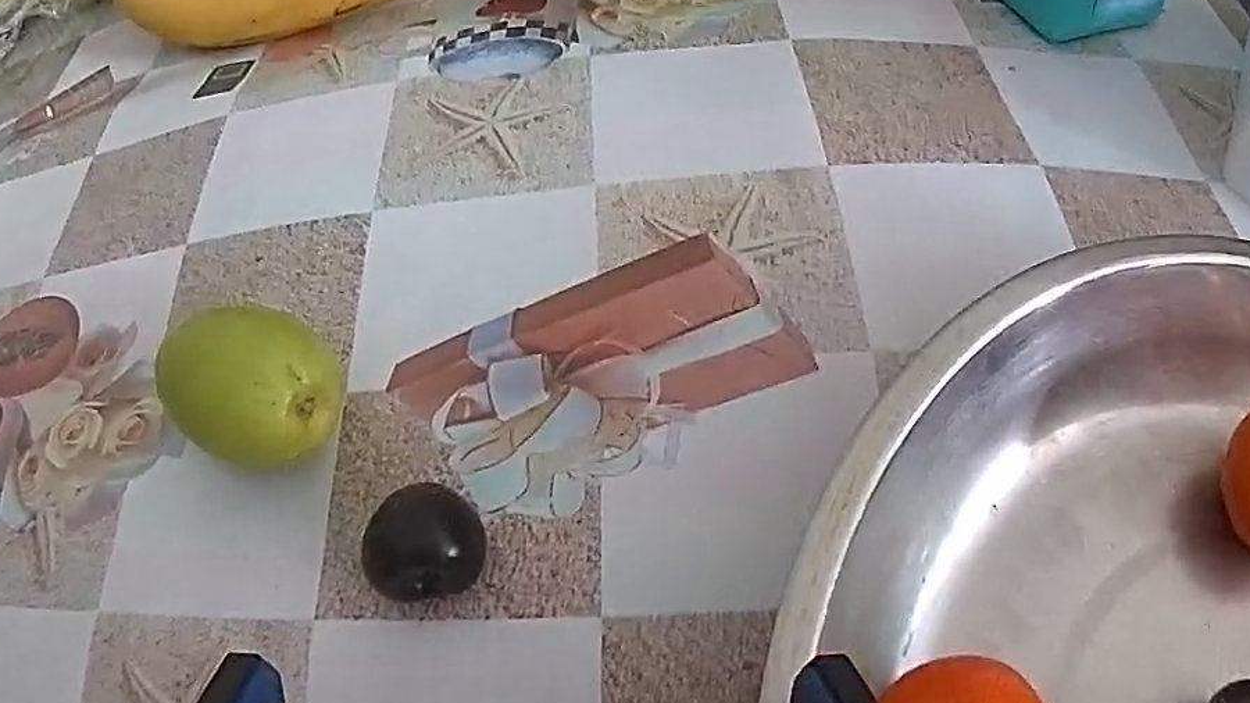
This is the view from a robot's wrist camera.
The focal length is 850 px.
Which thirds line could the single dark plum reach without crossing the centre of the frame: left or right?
left
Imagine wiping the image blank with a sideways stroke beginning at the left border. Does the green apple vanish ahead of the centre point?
yes
